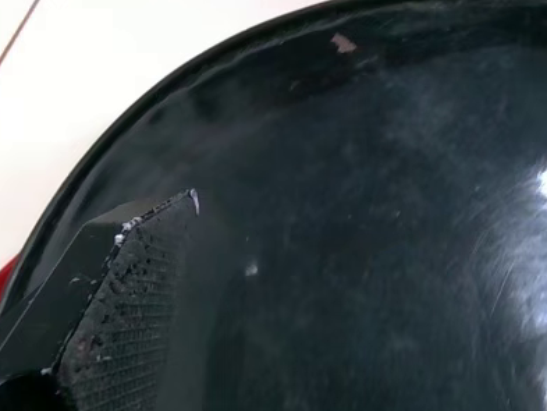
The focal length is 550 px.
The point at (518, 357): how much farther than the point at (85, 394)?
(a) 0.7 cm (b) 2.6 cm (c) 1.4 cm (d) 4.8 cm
(b) 2.6 cm
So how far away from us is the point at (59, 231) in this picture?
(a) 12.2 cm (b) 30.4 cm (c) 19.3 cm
(a) 12.2 cm
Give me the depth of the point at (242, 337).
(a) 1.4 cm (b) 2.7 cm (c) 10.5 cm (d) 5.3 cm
(c) 10.5 cm
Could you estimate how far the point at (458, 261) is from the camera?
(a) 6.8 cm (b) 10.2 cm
(b) 10.2 cm
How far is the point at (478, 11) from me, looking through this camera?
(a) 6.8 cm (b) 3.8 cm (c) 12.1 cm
(c) 12.1 cm
